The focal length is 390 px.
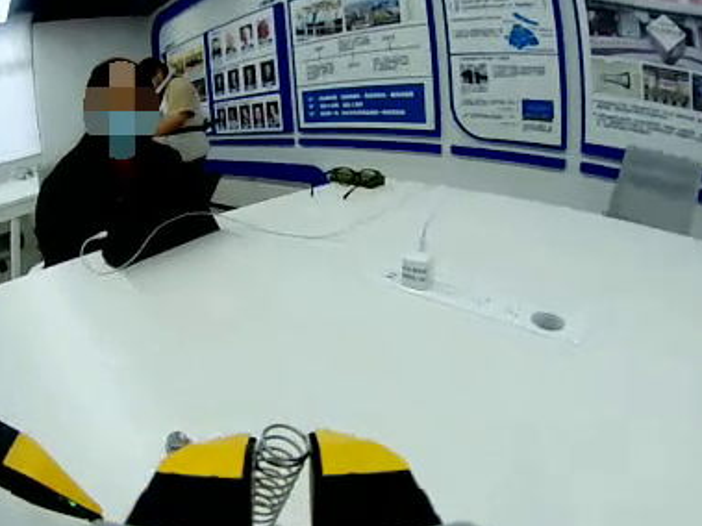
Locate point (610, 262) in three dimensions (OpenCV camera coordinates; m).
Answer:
(0.436, 0.002, 0.545)

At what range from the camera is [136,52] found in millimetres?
3716

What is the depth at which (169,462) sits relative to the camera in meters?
0.076

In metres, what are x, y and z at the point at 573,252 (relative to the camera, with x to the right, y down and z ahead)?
(0.381, -0.014, 0.587)

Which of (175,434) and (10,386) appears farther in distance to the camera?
(10,386)

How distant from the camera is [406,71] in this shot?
2.163 meters

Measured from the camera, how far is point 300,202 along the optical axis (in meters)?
0.897

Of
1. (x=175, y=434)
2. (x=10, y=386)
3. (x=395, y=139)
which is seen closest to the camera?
(x=175, y=434)

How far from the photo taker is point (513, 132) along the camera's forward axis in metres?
1.916

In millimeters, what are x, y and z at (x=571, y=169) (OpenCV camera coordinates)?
(1181, -468, 1779)

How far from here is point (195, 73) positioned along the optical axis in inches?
135.54

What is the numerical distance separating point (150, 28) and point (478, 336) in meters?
5.136

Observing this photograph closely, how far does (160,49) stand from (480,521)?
16.390 ft

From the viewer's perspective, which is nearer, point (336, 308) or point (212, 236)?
point (336, 308)

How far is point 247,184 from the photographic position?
11.591ft

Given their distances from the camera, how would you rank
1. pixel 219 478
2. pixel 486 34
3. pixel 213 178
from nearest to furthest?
pixel 219 478, pixel 213 178, pixel 486 34

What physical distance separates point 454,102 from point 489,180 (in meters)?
0.485

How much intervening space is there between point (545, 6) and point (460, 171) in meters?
1.105

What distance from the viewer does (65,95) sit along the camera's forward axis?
3208 mm

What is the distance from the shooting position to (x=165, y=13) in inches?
134.77

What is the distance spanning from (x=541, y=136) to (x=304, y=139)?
5.805ft

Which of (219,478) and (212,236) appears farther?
(212,236)

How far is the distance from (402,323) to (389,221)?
1.236ft
